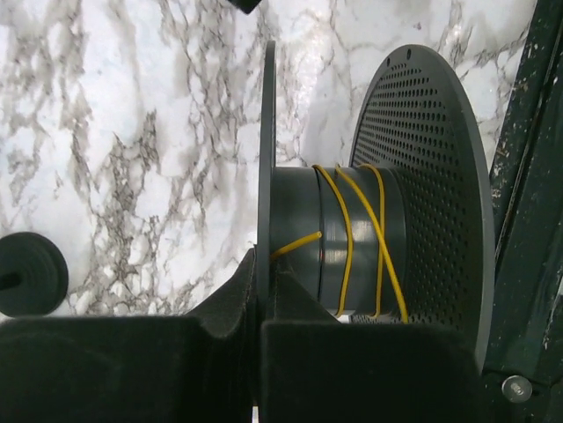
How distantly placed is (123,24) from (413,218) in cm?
40.7

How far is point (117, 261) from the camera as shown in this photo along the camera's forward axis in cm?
41.8

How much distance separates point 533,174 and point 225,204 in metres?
0.33

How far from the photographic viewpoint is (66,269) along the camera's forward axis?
16.68 inches

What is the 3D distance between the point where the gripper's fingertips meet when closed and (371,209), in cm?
5.5

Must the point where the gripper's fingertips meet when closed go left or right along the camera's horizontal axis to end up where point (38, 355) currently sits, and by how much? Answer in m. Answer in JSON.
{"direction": "left", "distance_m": 0.017}

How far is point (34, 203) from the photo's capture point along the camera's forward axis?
1.393 ft

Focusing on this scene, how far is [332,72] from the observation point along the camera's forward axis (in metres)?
0.37

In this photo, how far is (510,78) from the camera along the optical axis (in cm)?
35.2

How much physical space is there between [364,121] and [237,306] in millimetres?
182

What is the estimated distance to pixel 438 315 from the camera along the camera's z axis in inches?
5.25

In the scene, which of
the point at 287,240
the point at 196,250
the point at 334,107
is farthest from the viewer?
the point at 196,250

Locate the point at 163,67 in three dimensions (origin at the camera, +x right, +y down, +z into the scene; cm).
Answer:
(-13.8, -17.0, 39.3)

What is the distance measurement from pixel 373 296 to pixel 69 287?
410 mm

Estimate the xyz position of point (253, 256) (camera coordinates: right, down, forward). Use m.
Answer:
(-0.012, 0.016, 0.136)

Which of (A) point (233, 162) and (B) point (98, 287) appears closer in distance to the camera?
(A) point (233, 162)

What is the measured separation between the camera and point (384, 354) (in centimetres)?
3.2

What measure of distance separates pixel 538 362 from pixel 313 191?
0.37 meters

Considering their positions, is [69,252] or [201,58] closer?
[201,58]

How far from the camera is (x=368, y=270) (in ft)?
0.53

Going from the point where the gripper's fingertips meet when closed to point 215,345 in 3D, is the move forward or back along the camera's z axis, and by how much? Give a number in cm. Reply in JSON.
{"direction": "back", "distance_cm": 10.5}

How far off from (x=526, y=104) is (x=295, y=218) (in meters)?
0.34

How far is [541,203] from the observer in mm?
358

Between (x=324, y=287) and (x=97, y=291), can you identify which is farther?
(x=97, y=291)

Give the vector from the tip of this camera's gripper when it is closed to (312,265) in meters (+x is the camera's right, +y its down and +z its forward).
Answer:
(0.020, 0.004, 0.010)

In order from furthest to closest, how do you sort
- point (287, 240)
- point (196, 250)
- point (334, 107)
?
point (196, 250), point (334, 107), point (287, 240)

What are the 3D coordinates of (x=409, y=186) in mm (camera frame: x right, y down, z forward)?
(60, -14, 163)
